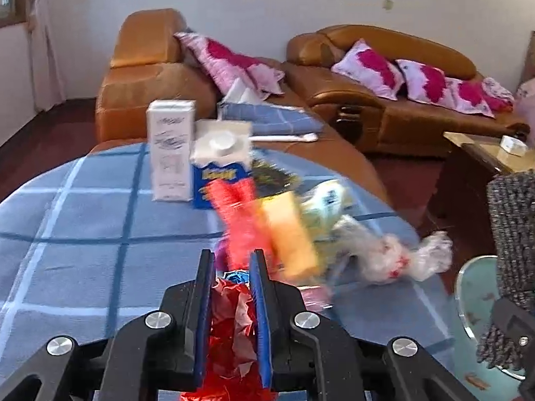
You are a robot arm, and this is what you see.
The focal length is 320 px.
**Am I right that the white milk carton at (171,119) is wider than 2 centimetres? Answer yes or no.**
yes

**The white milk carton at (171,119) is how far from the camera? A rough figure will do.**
38 centimetres

